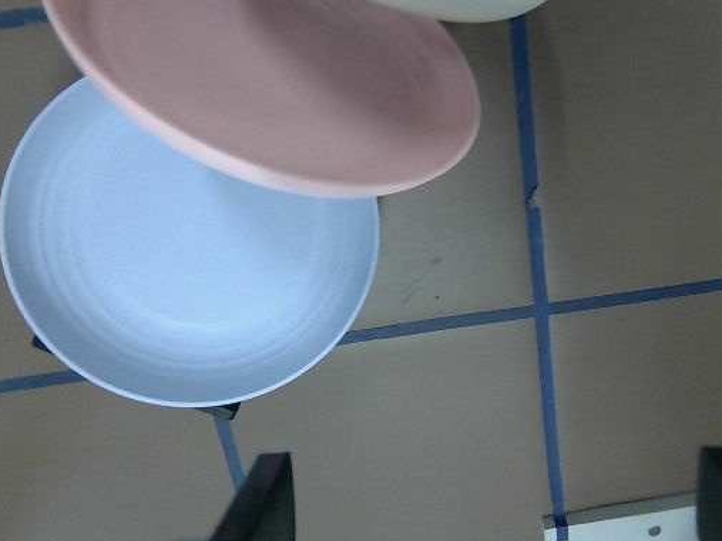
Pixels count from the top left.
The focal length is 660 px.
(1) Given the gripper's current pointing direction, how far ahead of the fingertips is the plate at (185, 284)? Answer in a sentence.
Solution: Moving straight along its axis, the tool tip reaches the level of the plate at (185, 284) after 241 millimeters.
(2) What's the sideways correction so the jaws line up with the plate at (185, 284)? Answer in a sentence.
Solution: With respect to the gripper tips, the lateral displacement of the plate at (185, 284) is 166 millimeters left.
